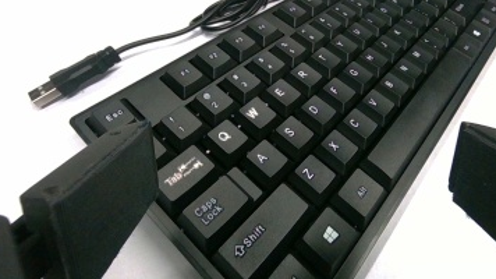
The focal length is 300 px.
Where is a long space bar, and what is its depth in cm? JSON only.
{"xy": [388, 159], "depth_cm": 14.0}
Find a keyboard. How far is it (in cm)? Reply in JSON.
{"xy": [298, 113], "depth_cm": 15.0}
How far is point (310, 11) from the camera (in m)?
0.202
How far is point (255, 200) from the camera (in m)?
0.120
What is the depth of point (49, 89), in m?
0.151
